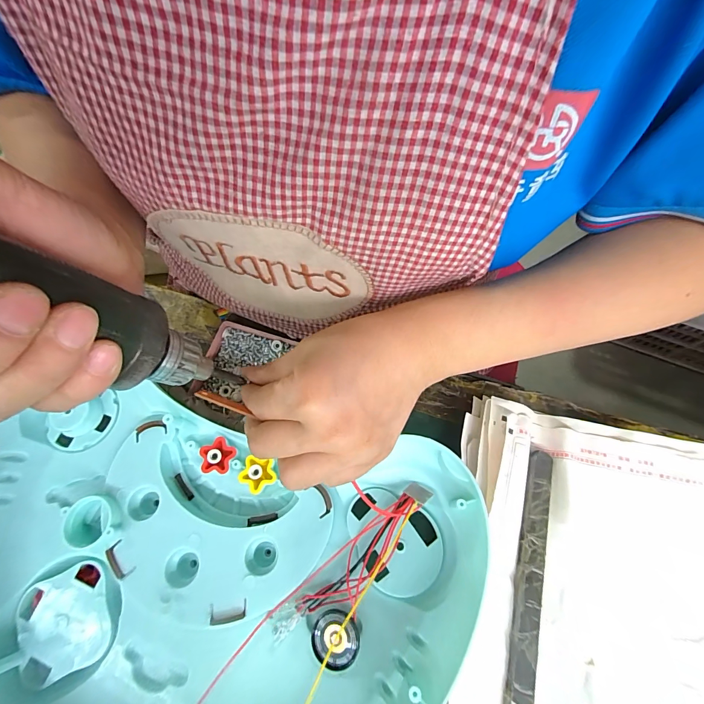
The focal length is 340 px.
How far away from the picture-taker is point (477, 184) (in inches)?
5.45

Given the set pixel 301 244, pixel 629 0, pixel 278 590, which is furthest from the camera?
pixel 278 590

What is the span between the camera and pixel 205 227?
177 mm

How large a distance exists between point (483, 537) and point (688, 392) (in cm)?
117.3

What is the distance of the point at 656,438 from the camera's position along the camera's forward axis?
0.862ft

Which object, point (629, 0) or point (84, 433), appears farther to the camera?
point (84, 433)

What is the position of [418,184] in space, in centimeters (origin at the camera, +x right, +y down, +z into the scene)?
(2.7, -6.7, 13.9)

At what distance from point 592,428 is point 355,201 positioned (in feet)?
0.858

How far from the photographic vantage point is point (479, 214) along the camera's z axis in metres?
0.148

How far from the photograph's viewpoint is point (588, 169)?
0.167 meters

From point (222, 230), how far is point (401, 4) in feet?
0.383

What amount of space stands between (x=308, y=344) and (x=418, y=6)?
145 millimetres

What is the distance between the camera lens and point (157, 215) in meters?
0.178

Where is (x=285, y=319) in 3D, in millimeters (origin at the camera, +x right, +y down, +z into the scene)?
(-49, -24, 251)

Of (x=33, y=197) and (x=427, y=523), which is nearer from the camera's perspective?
(x=33, y=197)

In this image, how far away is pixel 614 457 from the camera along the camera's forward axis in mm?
263

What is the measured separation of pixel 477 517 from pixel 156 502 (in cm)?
22.2

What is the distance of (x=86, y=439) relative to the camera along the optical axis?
0.256 m

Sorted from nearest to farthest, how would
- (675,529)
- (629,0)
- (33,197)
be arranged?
(629,0), (33,197), (675,529)

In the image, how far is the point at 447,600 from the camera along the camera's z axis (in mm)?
198

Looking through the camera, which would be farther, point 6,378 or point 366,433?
point 366,433

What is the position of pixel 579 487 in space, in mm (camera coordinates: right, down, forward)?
(168, 100, 255)

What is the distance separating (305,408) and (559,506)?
0.217 meters
